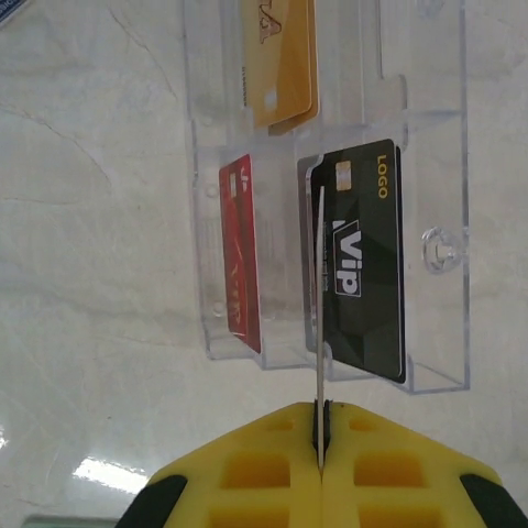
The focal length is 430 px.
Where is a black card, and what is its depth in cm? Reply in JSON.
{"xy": [359, 270], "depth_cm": 16.7}
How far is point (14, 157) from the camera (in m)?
0.209
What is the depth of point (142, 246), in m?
0.224
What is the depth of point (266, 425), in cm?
7.9
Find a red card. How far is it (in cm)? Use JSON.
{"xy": [239, 253], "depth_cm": 20.1}
